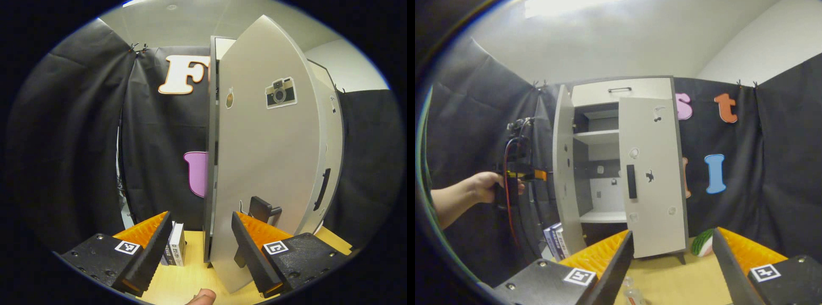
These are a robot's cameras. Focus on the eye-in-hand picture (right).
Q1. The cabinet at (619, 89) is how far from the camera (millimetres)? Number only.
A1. 796

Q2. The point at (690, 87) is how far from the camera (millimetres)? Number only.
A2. 1129

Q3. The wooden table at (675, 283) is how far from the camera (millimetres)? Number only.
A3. 496

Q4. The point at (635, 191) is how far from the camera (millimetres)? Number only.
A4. 640

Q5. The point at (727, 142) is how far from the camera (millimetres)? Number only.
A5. 1047

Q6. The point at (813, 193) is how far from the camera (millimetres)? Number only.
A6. 471

